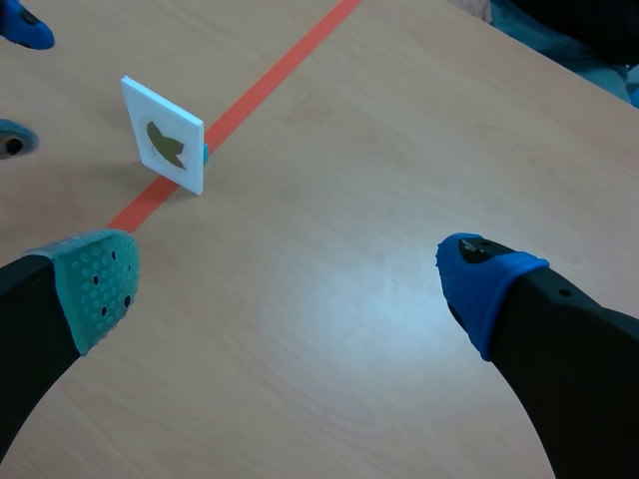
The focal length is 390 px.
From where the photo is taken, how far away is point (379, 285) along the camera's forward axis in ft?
1.116

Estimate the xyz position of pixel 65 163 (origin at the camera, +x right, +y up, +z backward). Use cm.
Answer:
(-22.3, 6.4, -33.0)

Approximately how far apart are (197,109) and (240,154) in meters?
0.066

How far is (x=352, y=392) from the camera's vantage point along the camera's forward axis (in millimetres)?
299

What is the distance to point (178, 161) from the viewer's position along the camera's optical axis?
311 mm

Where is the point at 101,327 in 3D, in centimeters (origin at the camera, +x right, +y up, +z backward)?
(-5.9, -2.4, -10.1)

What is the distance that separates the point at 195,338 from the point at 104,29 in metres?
0.336

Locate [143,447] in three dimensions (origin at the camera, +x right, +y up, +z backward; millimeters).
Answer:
(-123, -141, -259)

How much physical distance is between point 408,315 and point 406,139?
0.625ft

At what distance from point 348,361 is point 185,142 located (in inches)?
8.23

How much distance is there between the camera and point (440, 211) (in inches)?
15.18

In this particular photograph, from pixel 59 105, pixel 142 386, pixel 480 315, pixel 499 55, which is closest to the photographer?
pixel 480 315

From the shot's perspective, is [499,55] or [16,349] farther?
[499,55]

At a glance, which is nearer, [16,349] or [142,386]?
[16,349]

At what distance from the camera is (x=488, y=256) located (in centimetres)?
9.4

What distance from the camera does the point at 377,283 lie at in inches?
13.40

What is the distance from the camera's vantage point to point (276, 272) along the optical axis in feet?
1.072

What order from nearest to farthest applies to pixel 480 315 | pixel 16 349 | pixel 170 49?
pixel 16 349 < pixel 480 315 < pixel 170 49

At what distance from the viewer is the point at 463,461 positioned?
0.966 feet

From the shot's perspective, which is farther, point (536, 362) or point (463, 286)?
point (463, 286)

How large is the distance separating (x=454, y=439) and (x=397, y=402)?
0.171 ft

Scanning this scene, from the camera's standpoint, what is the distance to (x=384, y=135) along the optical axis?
41.1 cm

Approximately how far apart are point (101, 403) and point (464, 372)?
0.276m
